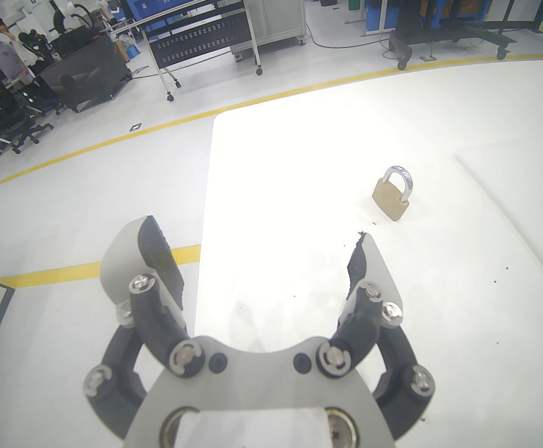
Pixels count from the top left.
Query: Is the wheeled metal cabinet at (276,21) less than 5000 mm away from where the picture was taken?
Result: yes
Query: Is the perforated-panel trolley at (199,36) less than 3100 mm away from where the picture was taken?
Result: yes
Query: Is the spot at (152,345) less than 40 mm away from where the picture was taken?
Result: no
Query: Is the spot at (264,89) less than 5000 mm away from where the picture was taken?
Result: yes
Query: Is the spot at (220,395) less than 42 mm away from where the picture was taken?
Result: no
Query: Is the spot at (399,198) less than 100 mm away from where the picture was taken?
Result: no
Query: Is the spot at (416,253) in excess of 300 mm from the lens?
Result: no
Query: How far away from the viewer does the spot at (99,97) sit?
Result: about 2866 mm
